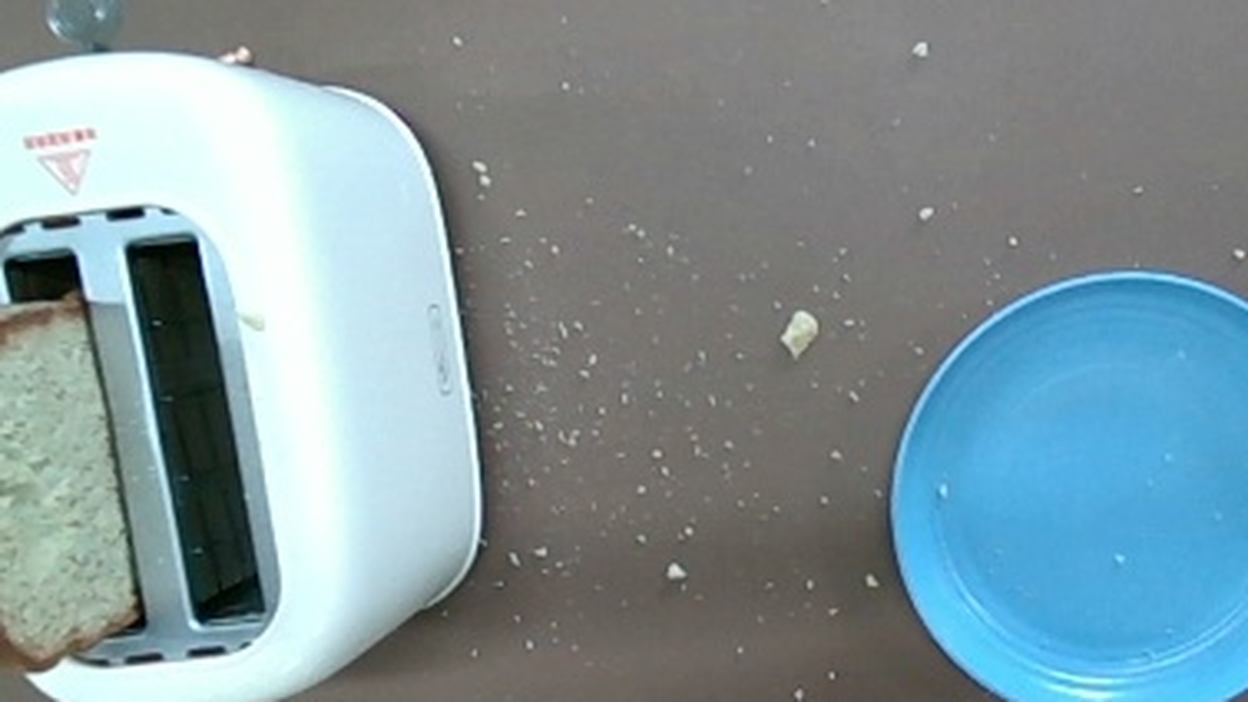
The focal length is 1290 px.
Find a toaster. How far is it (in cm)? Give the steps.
Position in the image: (240, 216)
Edges: (141, 53), (270, 699)
Size in pixels = sqrt((270 - 141)^2 + (699 - 53)^2) = 659 px
Real size ≈ 21.3 cm
Distance = focal length * real size / size in pixels = 1290 * 21.3 / 659 = 41.7 cm
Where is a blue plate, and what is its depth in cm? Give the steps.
Position in the image: (1120, 495)
Edges: (1024, 299), (1224, 699)
Size in pixels = sqrt((1224 - 1024)^2 + (699 - 299)^2) = 447 px
Real size ≈ 19.7 cm
Distance = focal length * real size / size in pixels = 1290 * 19.7 / 447 = 56.9 cm
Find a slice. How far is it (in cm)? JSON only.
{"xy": [4, 498], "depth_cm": 37.1}
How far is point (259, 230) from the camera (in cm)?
40.8
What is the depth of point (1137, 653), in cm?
57.2
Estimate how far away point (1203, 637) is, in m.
0.569
